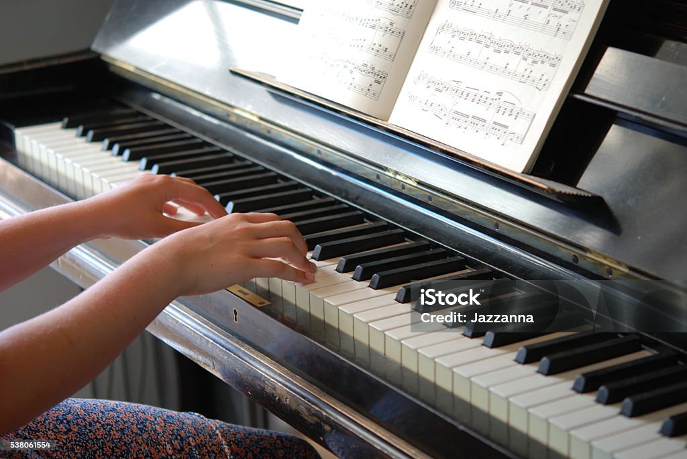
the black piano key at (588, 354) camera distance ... 95 centimeters
